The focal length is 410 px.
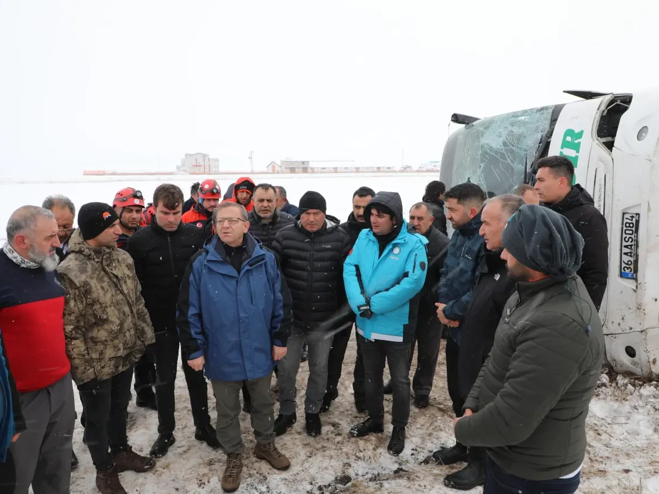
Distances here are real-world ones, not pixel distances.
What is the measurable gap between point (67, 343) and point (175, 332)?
0.89 metres

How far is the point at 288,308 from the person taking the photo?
312cm

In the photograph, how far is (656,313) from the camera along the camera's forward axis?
135 inches

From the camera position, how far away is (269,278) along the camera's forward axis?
9.97 ft

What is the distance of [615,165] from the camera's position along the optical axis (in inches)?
143

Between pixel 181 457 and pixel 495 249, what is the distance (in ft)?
9.16

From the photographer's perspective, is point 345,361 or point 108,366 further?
point 345,361

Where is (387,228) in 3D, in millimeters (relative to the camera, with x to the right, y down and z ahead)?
(460, -147, 3257)

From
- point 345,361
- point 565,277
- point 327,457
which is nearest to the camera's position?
point 565,277

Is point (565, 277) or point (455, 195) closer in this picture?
point (565, 277)

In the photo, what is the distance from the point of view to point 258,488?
2872 mm

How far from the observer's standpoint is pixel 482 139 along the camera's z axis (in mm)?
5389

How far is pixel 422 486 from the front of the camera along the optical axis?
278 centimetres

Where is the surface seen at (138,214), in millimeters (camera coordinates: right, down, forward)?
(-1734, -294, 3767)

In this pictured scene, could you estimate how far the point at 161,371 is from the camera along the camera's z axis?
3341mm

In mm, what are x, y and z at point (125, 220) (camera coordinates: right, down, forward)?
(-1820, -238, 3710)

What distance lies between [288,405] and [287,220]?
182cm

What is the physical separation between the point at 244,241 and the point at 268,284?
0.35 meters

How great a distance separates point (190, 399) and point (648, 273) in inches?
154

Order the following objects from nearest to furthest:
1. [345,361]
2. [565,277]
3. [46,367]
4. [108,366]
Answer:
[565,277] < [46,367] < [108,366] < [345,361]

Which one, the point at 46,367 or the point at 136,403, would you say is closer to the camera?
the point at 46,367

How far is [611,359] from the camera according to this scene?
376 centimetres

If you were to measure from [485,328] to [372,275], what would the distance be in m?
1.03
